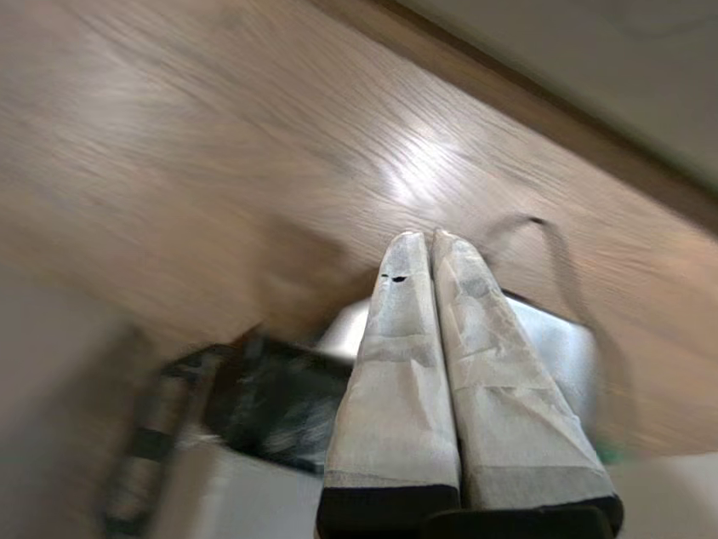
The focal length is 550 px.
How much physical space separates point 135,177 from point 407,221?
0.480 metres

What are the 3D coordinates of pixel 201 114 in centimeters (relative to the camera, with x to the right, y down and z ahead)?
(-27.1, -26.7, 96.0)

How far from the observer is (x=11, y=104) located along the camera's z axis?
90.5 cm

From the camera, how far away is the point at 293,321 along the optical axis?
100.5 cm

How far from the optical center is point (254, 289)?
3.254ft

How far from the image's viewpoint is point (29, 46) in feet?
2.961

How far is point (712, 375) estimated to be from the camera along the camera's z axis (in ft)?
3.742

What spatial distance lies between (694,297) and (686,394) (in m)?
0.207

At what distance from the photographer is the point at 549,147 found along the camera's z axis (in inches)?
42.06

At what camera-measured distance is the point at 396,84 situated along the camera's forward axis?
1.015m

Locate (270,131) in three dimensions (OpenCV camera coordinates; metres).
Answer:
(-0.156, -0.244, 0.983)

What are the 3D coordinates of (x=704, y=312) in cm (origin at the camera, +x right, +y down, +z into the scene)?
(73.2, 9.2, 113.1)

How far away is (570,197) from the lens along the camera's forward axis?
3.543ft

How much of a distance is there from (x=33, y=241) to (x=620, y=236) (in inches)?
42.62

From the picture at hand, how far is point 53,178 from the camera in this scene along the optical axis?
0.924 metres

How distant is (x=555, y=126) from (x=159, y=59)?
73.6cm

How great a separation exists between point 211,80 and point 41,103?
27.3 centimetres

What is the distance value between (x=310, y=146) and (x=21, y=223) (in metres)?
0.495
